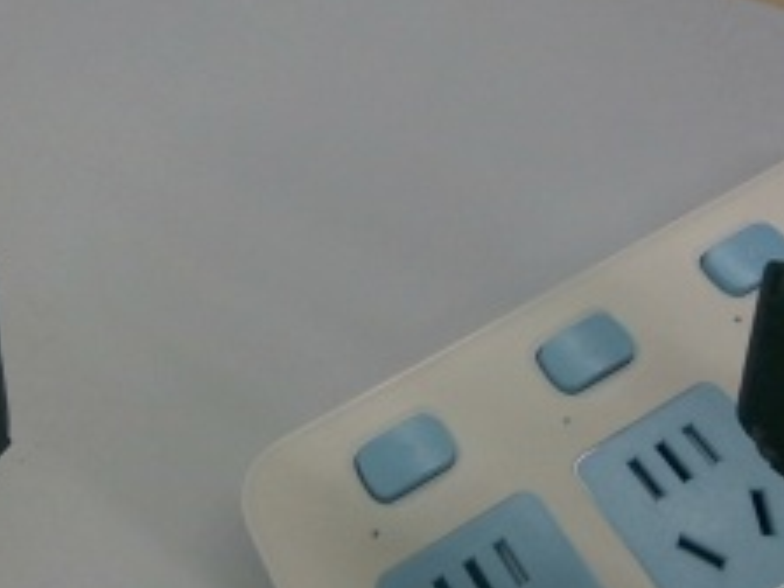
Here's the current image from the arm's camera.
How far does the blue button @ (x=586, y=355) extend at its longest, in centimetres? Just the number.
1.8

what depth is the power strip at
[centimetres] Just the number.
13.7

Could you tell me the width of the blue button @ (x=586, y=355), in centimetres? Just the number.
1.1

